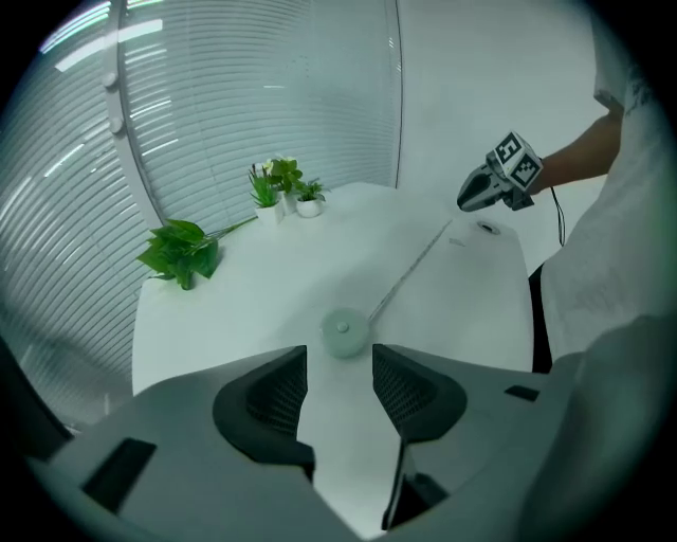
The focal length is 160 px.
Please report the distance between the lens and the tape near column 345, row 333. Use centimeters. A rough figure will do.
15 cm.
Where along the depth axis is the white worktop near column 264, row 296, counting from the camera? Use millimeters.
Maybe 206 mm.
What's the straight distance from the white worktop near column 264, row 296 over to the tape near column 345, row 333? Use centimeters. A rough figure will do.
12 cm
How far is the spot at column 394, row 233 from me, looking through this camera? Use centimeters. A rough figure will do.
I'd say 31 cm.
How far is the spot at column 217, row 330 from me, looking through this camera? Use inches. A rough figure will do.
Estimated at 7 in.
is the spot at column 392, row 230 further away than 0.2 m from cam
Yes.
